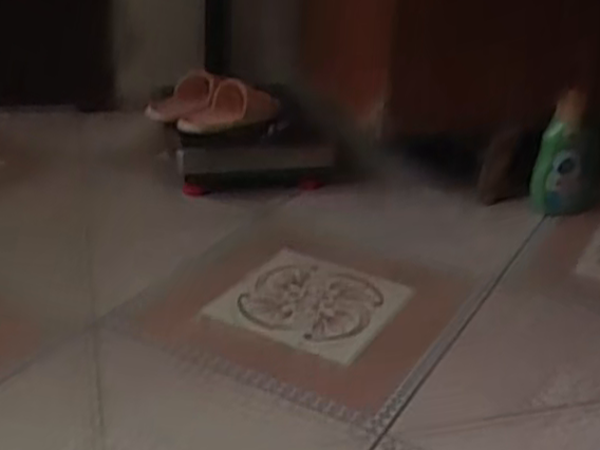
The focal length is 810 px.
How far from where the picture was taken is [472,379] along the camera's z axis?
1000 mm

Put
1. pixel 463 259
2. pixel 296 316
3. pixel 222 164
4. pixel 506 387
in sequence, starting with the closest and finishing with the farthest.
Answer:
pixel 506 387
pixel 296 316
pixel 463 259
pixel 222 164

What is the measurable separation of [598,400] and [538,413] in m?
0.08

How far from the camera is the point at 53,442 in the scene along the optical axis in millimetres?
861

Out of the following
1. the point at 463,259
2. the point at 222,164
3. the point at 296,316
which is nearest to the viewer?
the point at 296,316

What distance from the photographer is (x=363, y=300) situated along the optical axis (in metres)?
1.17

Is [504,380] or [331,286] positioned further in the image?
[331,286]

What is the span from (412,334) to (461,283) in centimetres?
12.6

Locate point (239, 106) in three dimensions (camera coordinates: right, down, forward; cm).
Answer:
(-11.7, -22.9, 156.9)

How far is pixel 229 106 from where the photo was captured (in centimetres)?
155.8

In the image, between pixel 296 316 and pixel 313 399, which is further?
pixel 296 316

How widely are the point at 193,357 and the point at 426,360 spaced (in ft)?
0.97

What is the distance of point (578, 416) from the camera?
960mm

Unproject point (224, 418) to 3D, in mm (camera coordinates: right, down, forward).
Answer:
(-85, 220, 922)

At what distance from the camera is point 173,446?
86.5 centimetres

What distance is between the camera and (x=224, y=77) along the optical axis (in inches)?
59.20

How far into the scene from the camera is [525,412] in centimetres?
96.2

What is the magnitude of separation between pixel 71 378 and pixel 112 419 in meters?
0.12

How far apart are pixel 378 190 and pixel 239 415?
2.185 ft

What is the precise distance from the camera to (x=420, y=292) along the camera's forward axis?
4.091ft

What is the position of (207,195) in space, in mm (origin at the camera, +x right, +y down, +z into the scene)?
(-167, -53, 1473)

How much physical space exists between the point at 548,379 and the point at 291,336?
0.34 metres

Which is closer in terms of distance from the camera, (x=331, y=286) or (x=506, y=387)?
(x=506, y=387)
